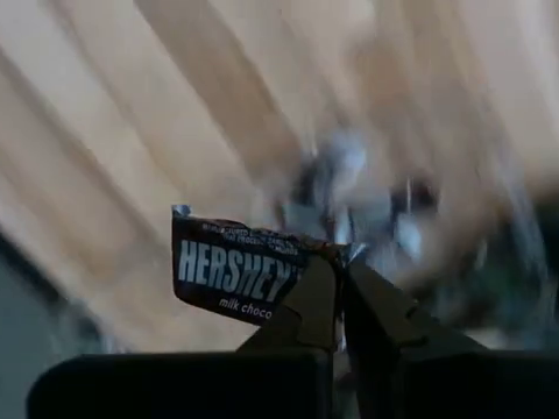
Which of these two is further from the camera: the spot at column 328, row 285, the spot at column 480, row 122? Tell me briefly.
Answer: The spot at column 480, row 122 is deeper.
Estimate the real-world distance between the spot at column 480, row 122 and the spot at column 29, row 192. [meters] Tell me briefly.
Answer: Roughly 0.335 m.
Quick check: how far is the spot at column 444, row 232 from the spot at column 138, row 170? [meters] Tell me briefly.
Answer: The distance is about 0.243 m.
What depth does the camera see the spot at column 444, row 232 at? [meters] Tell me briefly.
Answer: Its depth is about 0.301 m.
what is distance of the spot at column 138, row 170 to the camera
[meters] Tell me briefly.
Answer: It's roughly 0.282 m from the lens.
